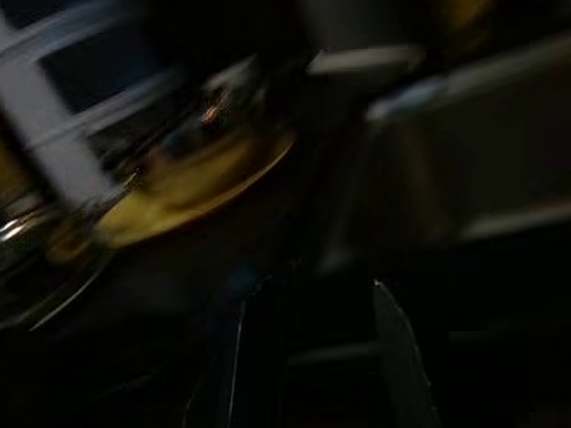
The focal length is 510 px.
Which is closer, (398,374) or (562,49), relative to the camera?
(398,374)

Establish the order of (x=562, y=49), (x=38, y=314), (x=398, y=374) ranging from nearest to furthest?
(x=398, y=374)
(x=38, y=314)
(x=562, y=49)

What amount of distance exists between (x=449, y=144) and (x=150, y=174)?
34.5 centimetres

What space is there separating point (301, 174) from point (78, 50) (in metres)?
0.340

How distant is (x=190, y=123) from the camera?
43.2 centimetres

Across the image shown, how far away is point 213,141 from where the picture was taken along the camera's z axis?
1.418 ft

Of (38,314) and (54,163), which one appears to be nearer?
(38,314)

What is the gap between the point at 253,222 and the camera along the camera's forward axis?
408 mm

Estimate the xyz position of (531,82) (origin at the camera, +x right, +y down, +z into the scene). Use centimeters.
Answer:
(26.6, -14.2, 54.5)

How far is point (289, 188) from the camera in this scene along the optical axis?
1.457 ft

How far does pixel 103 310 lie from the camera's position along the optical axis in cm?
36.5

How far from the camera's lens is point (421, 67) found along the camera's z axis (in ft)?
1.963

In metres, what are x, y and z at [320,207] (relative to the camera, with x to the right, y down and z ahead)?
(0.030, -0.006, 0.428)

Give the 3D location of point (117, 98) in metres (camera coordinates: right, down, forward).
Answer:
(-0.207, -0.143, 0.627)

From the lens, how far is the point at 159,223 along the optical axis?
0.454m

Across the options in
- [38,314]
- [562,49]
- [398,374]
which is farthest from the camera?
[562,49]

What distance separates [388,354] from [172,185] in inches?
14.64

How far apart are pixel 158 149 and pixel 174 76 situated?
0.945ft

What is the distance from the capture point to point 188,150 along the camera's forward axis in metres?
0.426

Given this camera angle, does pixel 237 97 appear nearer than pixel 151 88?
Yes

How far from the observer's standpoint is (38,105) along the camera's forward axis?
62.0 cm

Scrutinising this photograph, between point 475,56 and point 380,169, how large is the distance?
18.1 centimetres

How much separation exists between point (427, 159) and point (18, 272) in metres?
0.438
